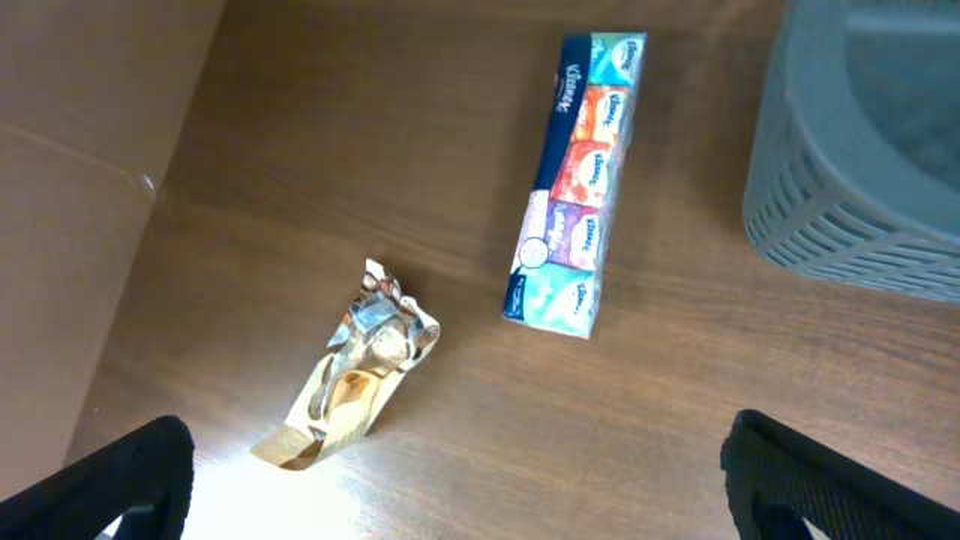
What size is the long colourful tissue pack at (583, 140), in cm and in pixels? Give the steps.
Real span ≈ 26.6 cm
Opposite edges: (546, 328), (605, 33)
Span in the image = √((605 − 546)² + (328 − 33)²) = 301 px
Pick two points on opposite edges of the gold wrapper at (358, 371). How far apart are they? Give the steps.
Real span ≈ 18.0 cm
Opposite edges: (299, 469), (404, 296)
Span in the image = √((404 − 299)² + (469 − 296)²) = 202 px
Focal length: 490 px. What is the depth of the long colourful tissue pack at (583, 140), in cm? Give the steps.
Depth = focal length × real span ÷ span in the image = 490 × 26.6 ÷ 301 = 43.3 cm
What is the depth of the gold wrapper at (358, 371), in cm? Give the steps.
Depth = focal length × real span ÷ span in the image = 490 × 18.0 ÷ 202 = 43.7 cm
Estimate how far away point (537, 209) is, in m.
0.414
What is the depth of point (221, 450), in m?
0.516
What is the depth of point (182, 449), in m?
0.090
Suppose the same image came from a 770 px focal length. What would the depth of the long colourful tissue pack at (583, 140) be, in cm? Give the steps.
Depth = focal length × real span ÷ span in the image = 770 × 26.6 ÷ 301 = 68.0 cm
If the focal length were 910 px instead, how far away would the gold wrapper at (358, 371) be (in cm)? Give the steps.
Depth = focal length × real span ÷ span in the image = 910 × 18.0 ÷ 202 = 81.1 cm
